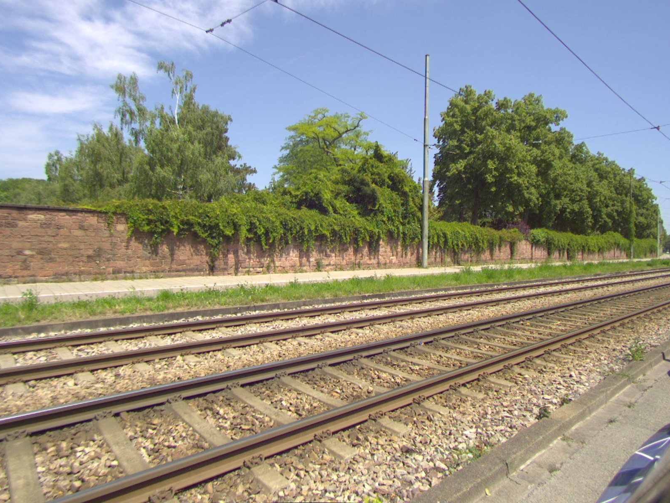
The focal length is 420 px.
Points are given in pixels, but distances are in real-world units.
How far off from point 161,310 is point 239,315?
1.52 meters

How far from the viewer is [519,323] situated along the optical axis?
871cm

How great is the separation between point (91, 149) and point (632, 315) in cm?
4108

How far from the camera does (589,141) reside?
5411 centimetres

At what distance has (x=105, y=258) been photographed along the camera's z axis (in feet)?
40.6

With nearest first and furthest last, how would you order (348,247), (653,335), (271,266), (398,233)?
(653,335)
(271,266)
(348,247)
(398,233)

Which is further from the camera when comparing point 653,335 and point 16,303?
point 653,335

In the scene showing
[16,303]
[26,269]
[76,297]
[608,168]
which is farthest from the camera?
[608,168]

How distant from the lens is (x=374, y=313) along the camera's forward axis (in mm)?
9651

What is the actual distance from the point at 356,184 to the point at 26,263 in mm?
14417

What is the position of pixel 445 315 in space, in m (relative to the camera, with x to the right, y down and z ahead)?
(2.45, 1.37, 9.39)

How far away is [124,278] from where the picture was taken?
41.8ft

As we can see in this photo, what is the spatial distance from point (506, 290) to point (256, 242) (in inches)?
369

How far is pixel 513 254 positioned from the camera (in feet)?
110

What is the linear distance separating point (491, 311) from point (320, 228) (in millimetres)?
9224

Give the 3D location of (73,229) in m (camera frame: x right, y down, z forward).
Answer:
(-7.65, -0.63, 11.78)

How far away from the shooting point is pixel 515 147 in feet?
115

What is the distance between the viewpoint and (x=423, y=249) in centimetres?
2409

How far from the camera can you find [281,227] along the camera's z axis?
656 inches

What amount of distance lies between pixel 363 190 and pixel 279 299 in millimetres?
12120

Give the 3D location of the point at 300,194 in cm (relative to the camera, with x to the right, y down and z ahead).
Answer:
(-157, -245, 1864)

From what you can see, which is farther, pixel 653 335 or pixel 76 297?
pixel 76 297

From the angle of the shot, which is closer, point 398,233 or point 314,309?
point 314,309
